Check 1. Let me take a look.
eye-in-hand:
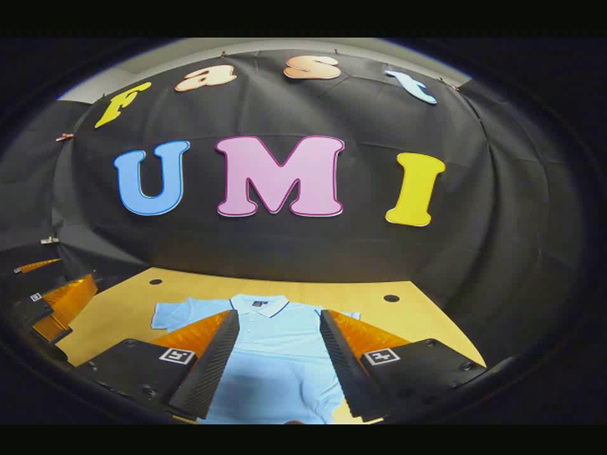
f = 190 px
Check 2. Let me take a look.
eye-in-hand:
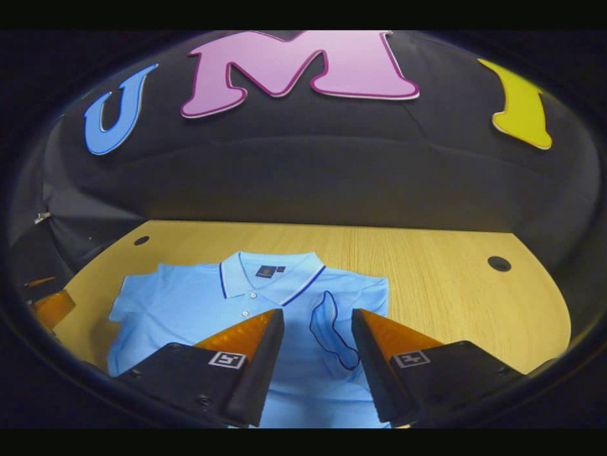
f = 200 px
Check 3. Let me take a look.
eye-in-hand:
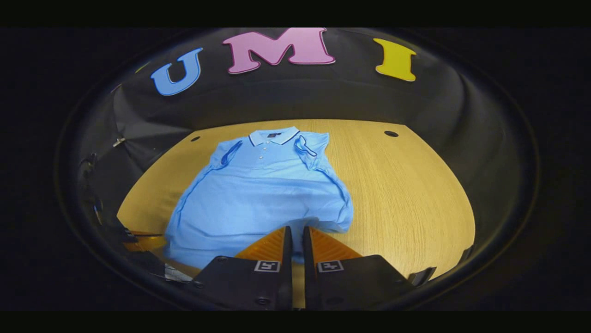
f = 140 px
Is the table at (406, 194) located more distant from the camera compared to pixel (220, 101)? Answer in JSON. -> {"value": false}
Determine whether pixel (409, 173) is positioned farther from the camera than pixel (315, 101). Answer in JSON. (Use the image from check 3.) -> {"value": false}
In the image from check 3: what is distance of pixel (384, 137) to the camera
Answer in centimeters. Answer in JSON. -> {"value_cm": 43.3}
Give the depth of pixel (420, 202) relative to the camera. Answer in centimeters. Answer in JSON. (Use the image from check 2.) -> {"value_cm": 34.5}
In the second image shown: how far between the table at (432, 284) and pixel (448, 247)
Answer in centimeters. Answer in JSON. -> {"value_cm": 14.3}
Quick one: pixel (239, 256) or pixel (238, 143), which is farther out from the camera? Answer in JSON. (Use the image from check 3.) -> {"value": "pixel (238, 143)"}
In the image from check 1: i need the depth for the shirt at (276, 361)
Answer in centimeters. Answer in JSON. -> {"value_cm": 29.1}
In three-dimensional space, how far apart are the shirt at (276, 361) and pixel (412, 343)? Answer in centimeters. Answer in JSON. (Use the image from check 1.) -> {"value_cm": 34.4}
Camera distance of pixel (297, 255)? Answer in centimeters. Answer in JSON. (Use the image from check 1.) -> {"value_cm": 63.6}
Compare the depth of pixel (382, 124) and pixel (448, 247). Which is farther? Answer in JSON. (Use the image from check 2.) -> {"value": "pixel (448, 247)"}
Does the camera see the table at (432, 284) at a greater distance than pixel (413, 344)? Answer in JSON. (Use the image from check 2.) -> {"value": true}
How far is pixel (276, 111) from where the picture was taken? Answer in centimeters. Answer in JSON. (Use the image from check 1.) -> {"value_cm": 41.2}
